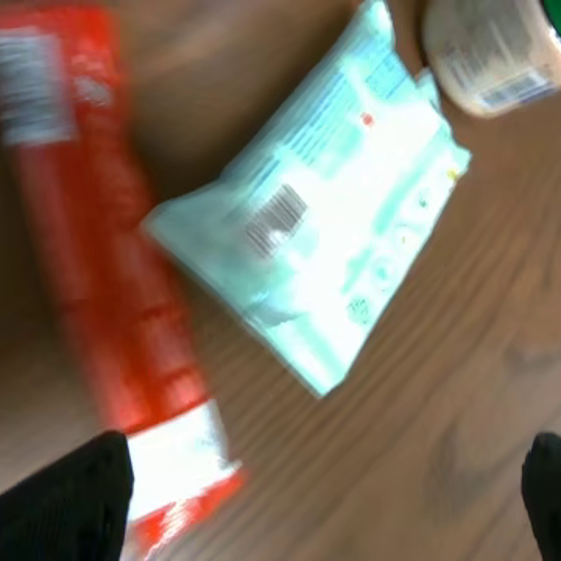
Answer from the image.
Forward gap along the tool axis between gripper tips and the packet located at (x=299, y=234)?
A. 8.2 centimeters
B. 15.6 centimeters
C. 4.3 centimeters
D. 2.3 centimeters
A
